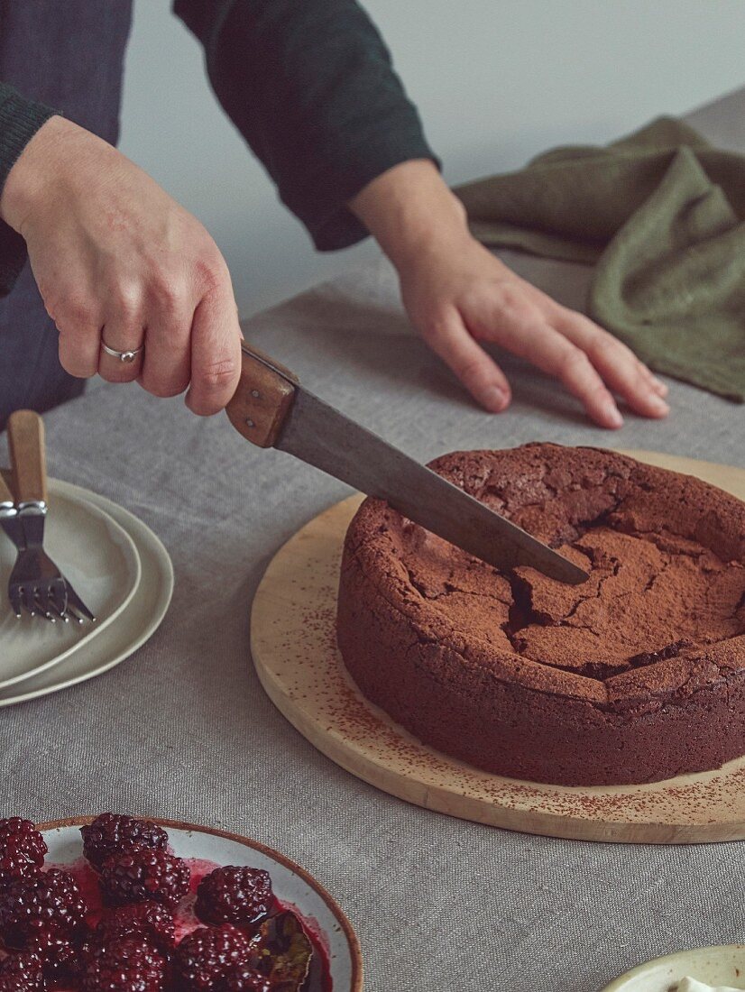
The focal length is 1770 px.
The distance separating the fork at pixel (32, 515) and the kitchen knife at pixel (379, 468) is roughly 19.2cm.
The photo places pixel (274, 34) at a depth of 119.4cm.
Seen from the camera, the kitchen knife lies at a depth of 91.9cm.
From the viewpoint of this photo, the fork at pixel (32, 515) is 95.6cm away.
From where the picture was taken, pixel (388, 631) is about 87.6cm away.
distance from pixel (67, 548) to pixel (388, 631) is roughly 20.9cm
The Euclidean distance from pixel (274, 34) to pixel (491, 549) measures 45.0cm.
